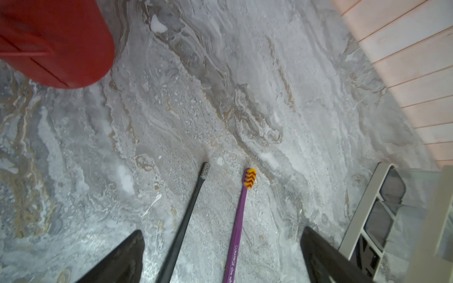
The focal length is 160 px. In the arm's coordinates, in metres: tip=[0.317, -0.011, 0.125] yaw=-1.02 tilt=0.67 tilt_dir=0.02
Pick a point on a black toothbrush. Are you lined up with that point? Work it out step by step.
Black toothbrush: pixel (172, 260)
Where the gripper would land if lowered vertically: (189, 196)
Offset right in the picture: about -0.019 m
Offset up in the picture: about -0.069 m
Picture right, in the arm's axes = (cos(yaw), sin(yaw)) = (cos(-1.02), sin(-1.02)) = (0.523, -0.852)
Picture up, in the arm's axes = (-sin(yaw), cos(yaw)) = (0.852, 0.523)
Move = offset right * picture right + offset up * picture up = -0.019 * (0.523, -0.852) + (-0.069) * (0.852, 0.523) = (-0.069, -0.020) m
Target = tip + move = (0.317, -0.011) + (-0.069, -0.020) = (0.248, -0.031) m
Distance to move = sqrt((-0.069)^2 + (-0.020)^2) = 0.072 m
Lined up (within 0.02 m)? 0.072 >= 0.02, so no
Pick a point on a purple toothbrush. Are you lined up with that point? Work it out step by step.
Purple toothbrush: pixel (250, 172)
Where the gripper would land if lowered vertically: (189, 196)
Offset right in the picture: about 0.078 m
Offset up in the picture: about 0.026 m
Picture right, in the arm's axes = (cos(yaw), sin(yaw)) = (cos(-1.02), sin(-1.02)) = (0.523, -0.852)
Picture up, in the arm's axes = (-sin(yaw), cos(yaw)) = (0.852, 0.523)
Move = offset right * picture right + offset up * picture up = 0.078 * (0.523, -0.852) + 0.026 * (0.852, 0.523) = (0.063, -0.053) m
Target = tip + move = (0.317, -0.011) + (0.063, -0.053) = (0.380, -0.064) m
Distance to move = sqrt(0.063^2 + (-0.053)^2) = 0.082 m
Lined up (within 0.02 m)? 0.082 >= 0.02, so no
